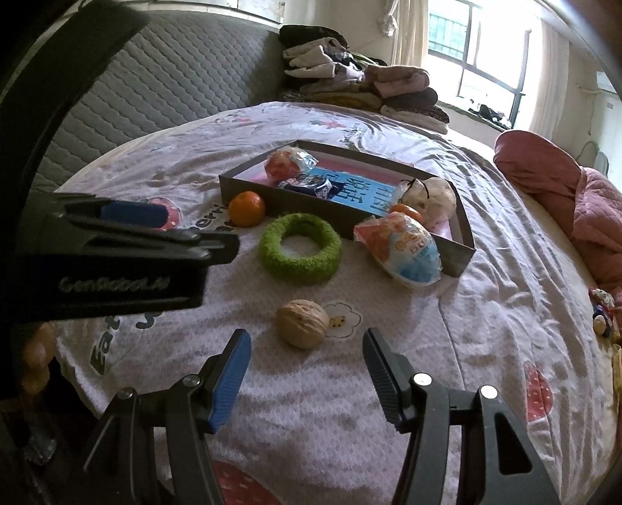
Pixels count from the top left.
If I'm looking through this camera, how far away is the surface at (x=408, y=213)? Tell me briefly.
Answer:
The depth is 0.226 m.
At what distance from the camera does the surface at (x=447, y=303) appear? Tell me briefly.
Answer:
Close to 0.185 m.
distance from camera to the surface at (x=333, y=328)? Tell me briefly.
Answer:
It's about 0.168 m away.
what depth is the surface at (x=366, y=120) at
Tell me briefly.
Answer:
The depth is 0.730 m.
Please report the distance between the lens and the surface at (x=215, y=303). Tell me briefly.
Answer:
0.175 m.
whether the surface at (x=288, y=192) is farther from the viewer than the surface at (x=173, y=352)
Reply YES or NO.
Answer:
YES.
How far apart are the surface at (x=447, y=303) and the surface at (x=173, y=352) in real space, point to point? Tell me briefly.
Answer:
0.223 m or so.
